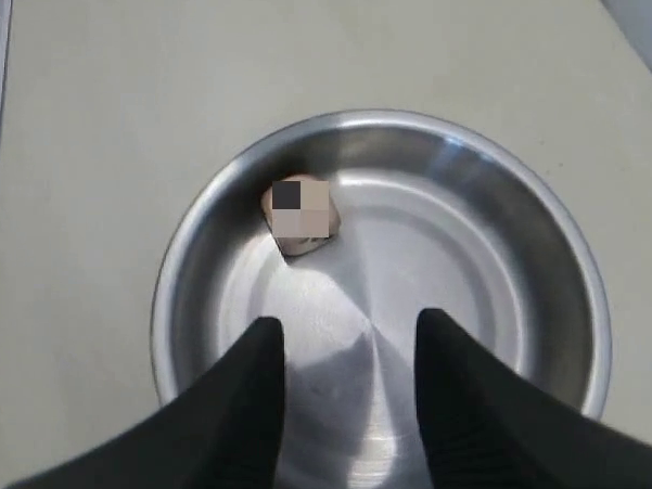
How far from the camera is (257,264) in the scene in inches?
10.01

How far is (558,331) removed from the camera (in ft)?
0.76

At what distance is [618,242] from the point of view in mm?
272

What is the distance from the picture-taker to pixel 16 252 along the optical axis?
0.26 meters

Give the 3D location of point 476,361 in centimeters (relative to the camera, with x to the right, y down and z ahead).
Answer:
(2.5, 2.0, 9.1)

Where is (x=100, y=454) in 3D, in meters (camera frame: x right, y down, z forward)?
(-0.027, 0.025, 0.066)

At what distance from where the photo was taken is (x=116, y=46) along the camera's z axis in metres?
0.29

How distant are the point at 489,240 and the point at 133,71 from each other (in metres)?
0.20

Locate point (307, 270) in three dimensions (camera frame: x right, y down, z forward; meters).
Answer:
(-0.009, 0.013, 0.258)

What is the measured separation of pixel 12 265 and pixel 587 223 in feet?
0.92

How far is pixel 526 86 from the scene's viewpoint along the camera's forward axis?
11.59 inches

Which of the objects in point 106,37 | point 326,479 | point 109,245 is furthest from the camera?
point 106,37

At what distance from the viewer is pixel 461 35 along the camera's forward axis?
0.30 meters

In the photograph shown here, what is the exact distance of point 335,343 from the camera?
25.1cm

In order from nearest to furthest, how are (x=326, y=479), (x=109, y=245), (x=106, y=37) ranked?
(x=326, y=479) < (x=109, y=245) < (x=106, y=37)

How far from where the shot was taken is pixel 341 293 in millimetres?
257

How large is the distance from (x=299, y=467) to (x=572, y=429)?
0.18 meters

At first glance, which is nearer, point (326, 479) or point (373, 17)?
point (326, 479)

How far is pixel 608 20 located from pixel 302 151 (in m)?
0.21

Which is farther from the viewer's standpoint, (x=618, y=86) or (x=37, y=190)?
(x=618, y=86)

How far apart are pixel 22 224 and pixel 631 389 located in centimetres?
29.8

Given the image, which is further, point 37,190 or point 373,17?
point 373,17

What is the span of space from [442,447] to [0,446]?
21.5 centimetres
